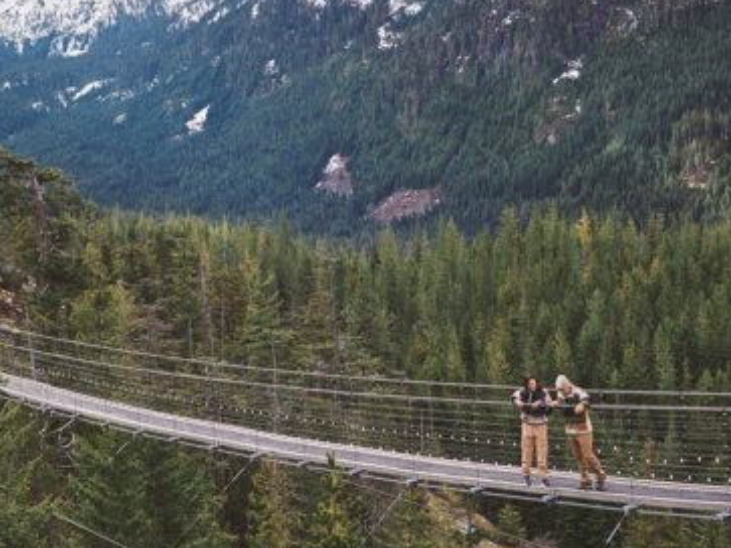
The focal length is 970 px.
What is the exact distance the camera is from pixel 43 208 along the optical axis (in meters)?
29.1

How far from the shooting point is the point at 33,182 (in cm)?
2879

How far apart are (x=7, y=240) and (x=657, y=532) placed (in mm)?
29890

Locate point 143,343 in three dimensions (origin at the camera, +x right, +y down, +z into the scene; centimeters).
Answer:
(-842, 264, 3592)

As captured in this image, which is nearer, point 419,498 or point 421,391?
point 419,498

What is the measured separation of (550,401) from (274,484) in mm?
17220

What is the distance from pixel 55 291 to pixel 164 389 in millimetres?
7108

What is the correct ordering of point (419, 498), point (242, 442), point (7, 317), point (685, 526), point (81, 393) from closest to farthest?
point (242, 442) → point (81, 393) → point (419, 498) → point (7, 317) → point (685, 526)

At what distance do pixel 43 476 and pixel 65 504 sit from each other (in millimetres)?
1727

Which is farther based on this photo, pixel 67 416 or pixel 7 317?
pixel 7 317

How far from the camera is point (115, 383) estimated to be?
25.4 meters

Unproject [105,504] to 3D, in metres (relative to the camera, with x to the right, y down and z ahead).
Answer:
(-5.32, 4.74, 19.21)

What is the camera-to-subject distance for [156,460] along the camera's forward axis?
20564mm

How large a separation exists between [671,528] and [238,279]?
29408 mm

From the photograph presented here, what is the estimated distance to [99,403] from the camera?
68.7 ft

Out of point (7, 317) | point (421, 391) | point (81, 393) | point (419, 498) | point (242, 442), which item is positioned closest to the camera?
point (242, 442)

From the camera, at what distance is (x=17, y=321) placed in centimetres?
3173

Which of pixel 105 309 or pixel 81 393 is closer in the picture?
pixel 81 393

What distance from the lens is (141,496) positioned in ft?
63.1

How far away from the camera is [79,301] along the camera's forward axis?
29.8 m

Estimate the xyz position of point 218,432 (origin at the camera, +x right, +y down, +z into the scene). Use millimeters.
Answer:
(-2978, 3207, 19270)

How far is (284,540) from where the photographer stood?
87.9 feet

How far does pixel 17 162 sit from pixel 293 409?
12.8m
